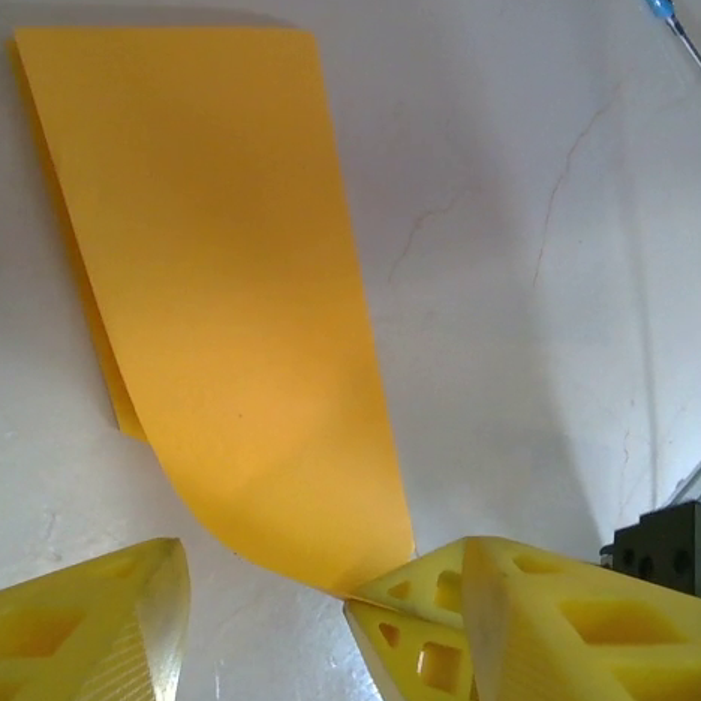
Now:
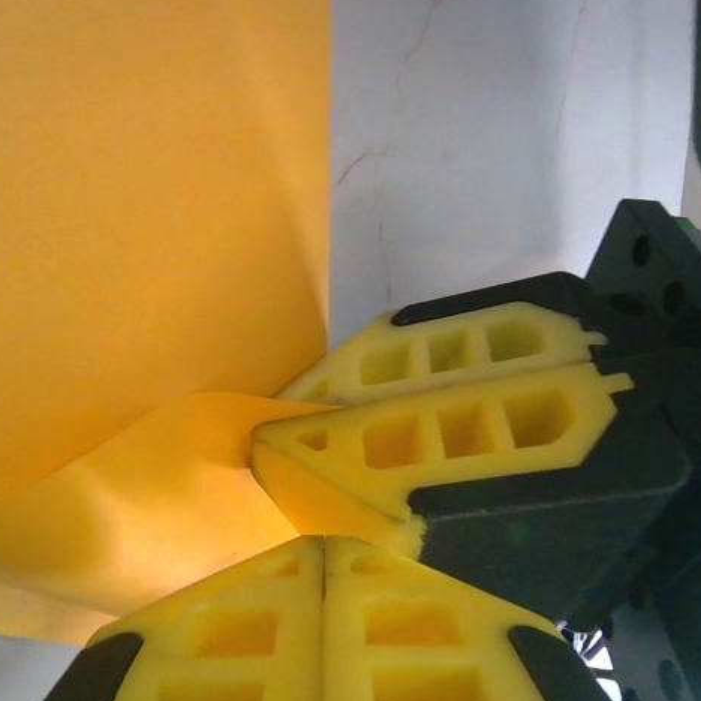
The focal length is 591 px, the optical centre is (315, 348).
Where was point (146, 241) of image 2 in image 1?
[236, 385]
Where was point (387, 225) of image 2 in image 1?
[382, 361]
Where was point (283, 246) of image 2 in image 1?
[311, 380]
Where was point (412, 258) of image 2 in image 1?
[403, 379]
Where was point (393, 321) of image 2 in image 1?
moved
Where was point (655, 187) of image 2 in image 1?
[668, 298]
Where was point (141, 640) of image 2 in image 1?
on the gripper
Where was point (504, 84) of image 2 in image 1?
[478, 258]
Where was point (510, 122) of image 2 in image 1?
[486, 280]
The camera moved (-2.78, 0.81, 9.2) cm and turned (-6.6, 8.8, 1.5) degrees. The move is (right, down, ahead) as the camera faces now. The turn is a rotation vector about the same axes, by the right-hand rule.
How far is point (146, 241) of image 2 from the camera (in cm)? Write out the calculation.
Same point in image 1: (236, 385)
Lens distortion: small
Corrected for the turn = (236, 385) rotated by (6.6, -8.8, -1.5) degrees = (141, 320)
Shift in y = 320 - 241 = 79 px
Pixels from centre = 320 - 348 = -28 px
Depth = (focal length * move down - pixels from centre * move ahead) / shift = (591 * 0.81 - (-28) * 9.2) / 79 = (478.71 - (-257.6)) / 79 = 736.31 / 79 = 9.3 cm
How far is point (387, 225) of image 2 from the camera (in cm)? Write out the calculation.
Same point in image 1: (382, 361)
Lens distortion: small
Corrected for the turn = (382, 361) rotated by (6.6, -8.8, -1.5) degrees = (290, 292)
Shift in x = 290 - 387 = -97 px
Pixels from centre = 290 - 315 = -25 px
Depth = (focal length * move right - pixels from centre * move ahead) / shift = (591 * (-2.78) - (-25) * 9.2) / (-97) = (-1642.98 - (-230)) / (-97) = -1412.98 / (-97) = 14.6 cm
